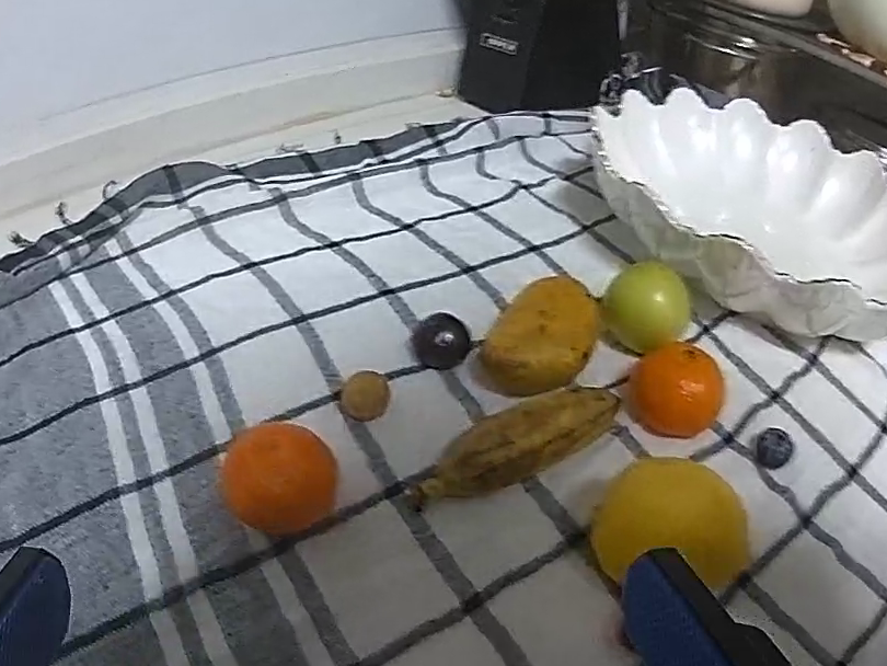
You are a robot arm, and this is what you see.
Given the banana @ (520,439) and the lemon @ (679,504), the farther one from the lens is the banana.
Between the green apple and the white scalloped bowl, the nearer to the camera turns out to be the green apple.
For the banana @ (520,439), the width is 3.0 centimeters.
